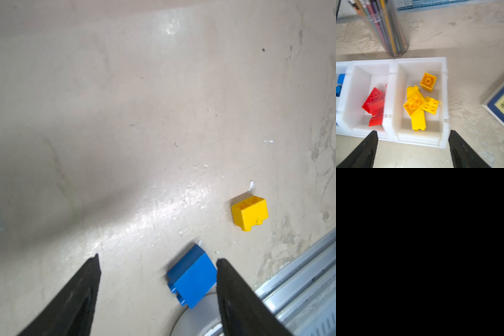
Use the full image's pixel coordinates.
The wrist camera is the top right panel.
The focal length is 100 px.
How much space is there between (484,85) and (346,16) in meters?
0.601

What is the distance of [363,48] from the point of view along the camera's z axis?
0.357 m

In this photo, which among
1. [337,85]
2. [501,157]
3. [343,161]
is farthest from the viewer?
[337,85]

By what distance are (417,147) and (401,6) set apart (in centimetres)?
47.5

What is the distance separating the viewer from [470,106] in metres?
0.262

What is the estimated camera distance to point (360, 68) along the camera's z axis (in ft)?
0.871

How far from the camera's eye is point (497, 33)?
30.2 cm

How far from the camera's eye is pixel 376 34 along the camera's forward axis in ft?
0.787

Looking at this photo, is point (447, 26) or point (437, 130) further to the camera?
point (447, 26)

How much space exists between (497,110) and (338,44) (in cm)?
57.2

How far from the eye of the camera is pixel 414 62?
0.226 meters

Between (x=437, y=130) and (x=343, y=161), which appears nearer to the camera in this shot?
(x=343, y=161)

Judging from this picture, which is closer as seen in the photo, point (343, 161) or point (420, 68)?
point (343, 161)

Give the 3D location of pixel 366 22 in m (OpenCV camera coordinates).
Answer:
(-0.118, -0.126, 0.203)

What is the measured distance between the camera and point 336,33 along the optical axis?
0.400m

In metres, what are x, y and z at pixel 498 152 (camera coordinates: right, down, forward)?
(0.173, 0.141, 0.234)

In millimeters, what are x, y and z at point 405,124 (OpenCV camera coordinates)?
(-40, 102, 267)

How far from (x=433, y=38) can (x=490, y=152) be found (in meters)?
0.321

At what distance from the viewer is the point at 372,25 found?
211mm

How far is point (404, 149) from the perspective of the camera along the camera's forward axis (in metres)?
0.257

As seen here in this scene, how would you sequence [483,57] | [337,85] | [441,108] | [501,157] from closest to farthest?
[441,108] → [501,157] → [483,57] → [337,85]

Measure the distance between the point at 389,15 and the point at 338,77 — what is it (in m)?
0.271

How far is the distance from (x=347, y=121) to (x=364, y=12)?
0.232m
